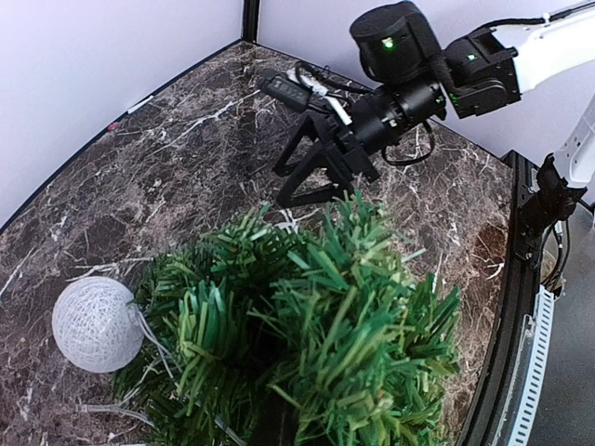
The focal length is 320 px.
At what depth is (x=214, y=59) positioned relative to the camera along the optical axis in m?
0.639

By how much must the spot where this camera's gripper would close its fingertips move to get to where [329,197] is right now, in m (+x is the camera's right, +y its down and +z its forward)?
(0.037, -0.081, 0.224)

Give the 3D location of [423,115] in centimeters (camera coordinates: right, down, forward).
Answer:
(13.5, -10.9, 29.0)

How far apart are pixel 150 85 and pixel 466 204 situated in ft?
2.125

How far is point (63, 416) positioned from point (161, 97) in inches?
21.82

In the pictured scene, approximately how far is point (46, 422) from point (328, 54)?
883 millimetres

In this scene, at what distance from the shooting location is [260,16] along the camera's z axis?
708 millimetres

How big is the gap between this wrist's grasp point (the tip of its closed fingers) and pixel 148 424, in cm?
29.0

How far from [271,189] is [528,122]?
1.939 feet

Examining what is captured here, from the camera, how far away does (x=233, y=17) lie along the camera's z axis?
67.0 centimetres

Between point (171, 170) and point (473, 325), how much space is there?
19.55 inches

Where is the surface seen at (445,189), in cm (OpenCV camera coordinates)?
(27.1, -6.1, 50.7)

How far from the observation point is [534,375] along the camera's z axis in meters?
0.338

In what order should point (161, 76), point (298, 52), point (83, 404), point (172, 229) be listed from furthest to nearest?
point (298, 52)
point (161, 76)
point (172, 229)
point (83, 404)

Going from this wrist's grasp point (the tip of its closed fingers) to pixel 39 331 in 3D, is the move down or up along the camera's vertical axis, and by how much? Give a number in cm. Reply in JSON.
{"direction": "down", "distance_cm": 8.3}

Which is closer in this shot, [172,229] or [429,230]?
[172,229]

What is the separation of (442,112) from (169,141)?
1.341 feet

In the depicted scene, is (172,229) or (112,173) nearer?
(172,229)

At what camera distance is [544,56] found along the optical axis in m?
0.209

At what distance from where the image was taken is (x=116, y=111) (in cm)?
52.6

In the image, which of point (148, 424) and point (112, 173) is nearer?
point (148, 424)

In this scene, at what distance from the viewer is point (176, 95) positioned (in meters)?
0.559

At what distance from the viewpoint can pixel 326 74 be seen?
0.654 meters

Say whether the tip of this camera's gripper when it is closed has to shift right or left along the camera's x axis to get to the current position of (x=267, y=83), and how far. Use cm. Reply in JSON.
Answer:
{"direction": "left", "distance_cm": 2.3}

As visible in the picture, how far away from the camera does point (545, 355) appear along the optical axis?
355mm

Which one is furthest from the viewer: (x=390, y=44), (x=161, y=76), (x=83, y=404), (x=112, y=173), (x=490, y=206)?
(x=161, y=76)

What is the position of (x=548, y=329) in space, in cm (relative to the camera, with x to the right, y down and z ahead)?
(42.1, 17.1, 37.8)
